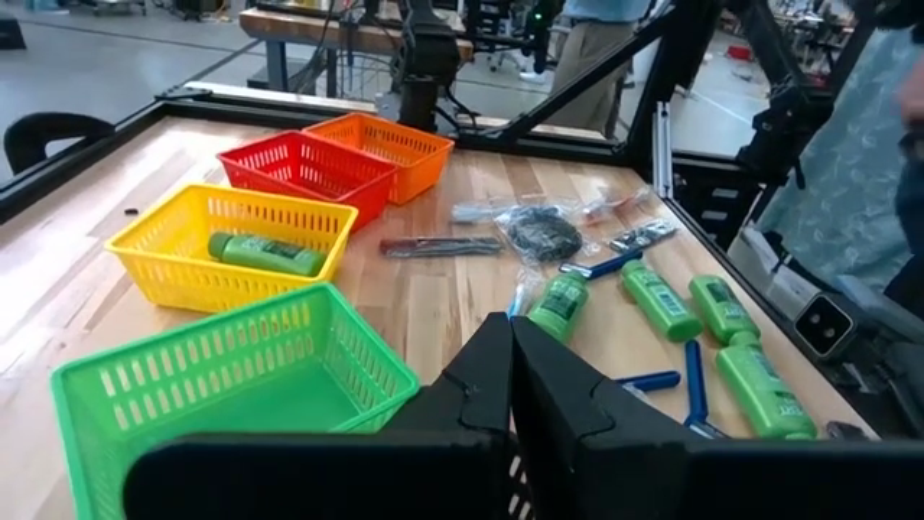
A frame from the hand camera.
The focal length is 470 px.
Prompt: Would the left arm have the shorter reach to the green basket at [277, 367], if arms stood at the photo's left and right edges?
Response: yes

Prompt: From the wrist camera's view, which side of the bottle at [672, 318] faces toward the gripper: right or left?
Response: left

